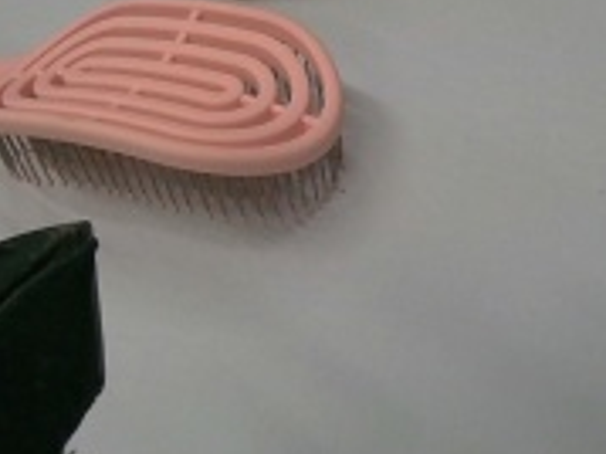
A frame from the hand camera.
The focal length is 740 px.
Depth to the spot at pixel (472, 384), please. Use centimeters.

17.7 cm.

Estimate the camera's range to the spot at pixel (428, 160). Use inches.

9.0 in.

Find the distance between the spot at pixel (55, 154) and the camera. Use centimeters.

24.4 cm.

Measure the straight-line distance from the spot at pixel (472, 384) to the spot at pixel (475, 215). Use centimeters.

5.4 cm.

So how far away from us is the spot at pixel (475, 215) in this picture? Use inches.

8.3 in.

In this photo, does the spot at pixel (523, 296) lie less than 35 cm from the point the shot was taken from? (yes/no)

Yes.

